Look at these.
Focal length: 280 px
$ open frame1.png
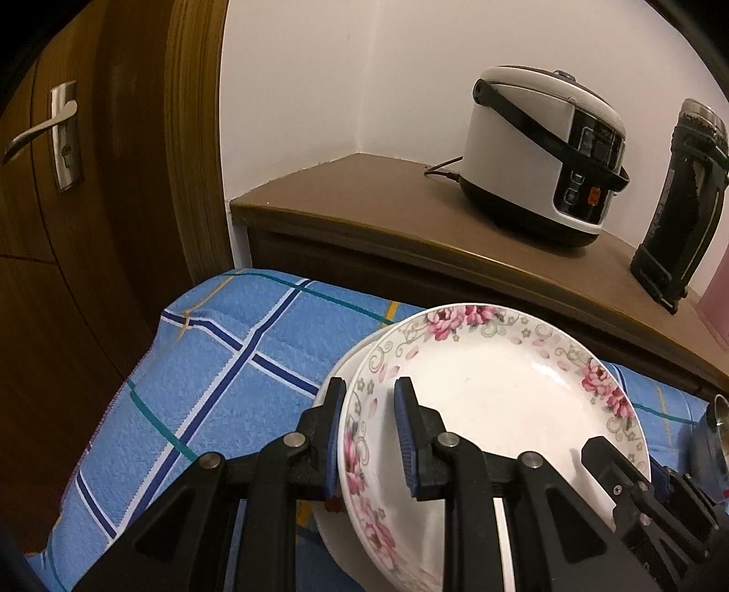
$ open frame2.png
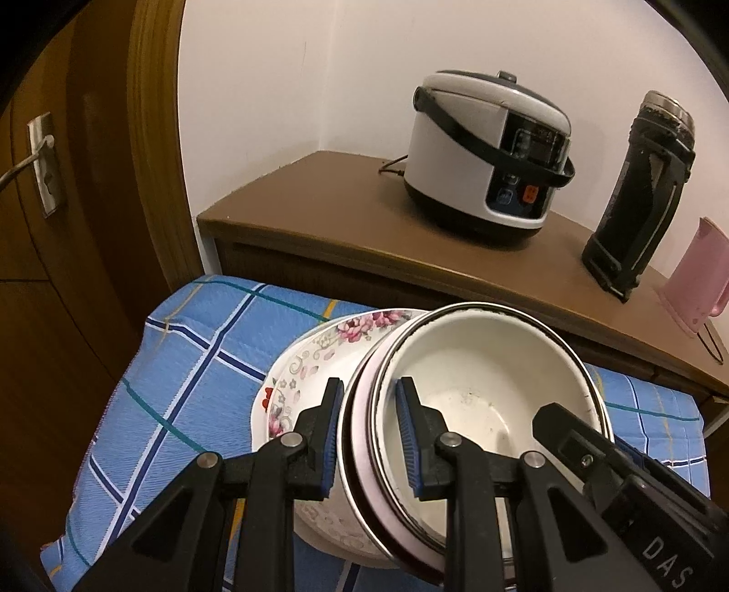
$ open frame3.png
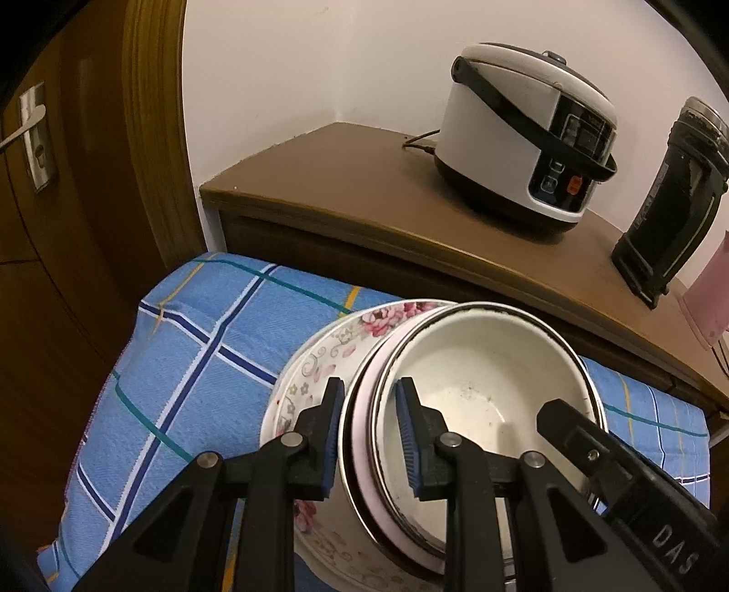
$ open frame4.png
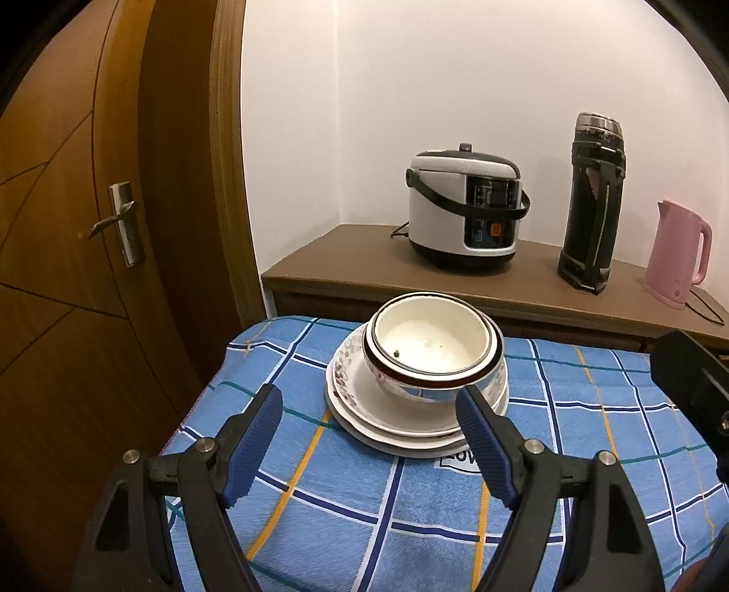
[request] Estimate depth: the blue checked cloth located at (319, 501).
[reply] It's roughly 185 mm from the lens.
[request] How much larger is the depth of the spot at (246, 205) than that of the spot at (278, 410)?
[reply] 281 mm.
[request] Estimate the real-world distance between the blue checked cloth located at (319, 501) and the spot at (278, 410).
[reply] The distance is about 134 mm.
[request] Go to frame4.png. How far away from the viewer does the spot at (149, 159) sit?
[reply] It's about 319 mm away.
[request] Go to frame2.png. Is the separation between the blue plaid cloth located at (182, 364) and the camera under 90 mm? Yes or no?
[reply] no
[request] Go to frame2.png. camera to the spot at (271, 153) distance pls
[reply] That's 404 mm.
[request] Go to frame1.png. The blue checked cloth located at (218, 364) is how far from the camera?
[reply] Roughly 164 mm from the viewpoint.
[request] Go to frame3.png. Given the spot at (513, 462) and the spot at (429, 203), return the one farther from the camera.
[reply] That would be the spot at (429, 203).
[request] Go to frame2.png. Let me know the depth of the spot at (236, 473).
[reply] The depth is 64 mm.
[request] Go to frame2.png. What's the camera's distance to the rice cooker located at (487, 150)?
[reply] I'd estimate 229 mm.
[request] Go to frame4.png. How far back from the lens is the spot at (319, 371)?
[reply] It's 325 mm away.
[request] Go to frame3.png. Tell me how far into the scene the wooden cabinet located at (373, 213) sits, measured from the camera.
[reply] It's 246 mm away.
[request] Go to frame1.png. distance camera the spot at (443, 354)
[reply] 159 mm or so.
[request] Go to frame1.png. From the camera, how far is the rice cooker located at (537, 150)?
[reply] It's roughly 201 mm from the lens.
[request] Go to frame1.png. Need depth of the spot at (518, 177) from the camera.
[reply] 233 mm, roughly.
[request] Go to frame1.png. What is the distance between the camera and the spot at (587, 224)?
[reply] It's about 230 mm away.
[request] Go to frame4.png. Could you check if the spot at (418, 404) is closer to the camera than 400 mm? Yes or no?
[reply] yes
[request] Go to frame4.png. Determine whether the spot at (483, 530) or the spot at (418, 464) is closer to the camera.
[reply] The nearer one is the spot at (483, 530).
